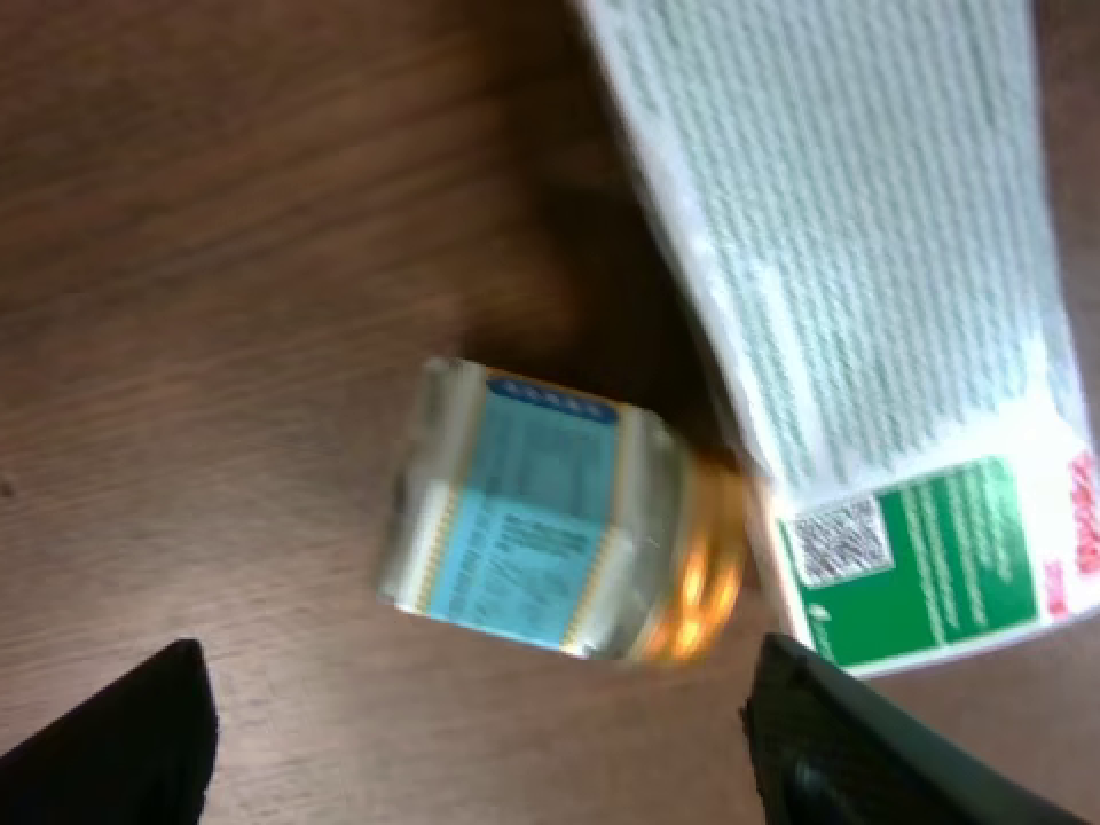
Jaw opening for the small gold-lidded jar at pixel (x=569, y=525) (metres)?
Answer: The small gold-lidded jar at pixel (x=569, y=525): about 0.037 metres.
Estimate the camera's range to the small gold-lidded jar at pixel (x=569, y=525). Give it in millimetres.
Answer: It's roughly 103 millimetres from the lens.
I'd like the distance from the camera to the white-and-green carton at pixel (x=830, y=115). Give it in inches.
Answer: Roughly 3.7 inches.
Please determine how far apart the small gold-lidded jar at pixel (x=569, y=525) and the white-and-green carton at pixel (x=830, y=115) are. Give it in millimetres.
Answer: Best guess: 63 millimetres.
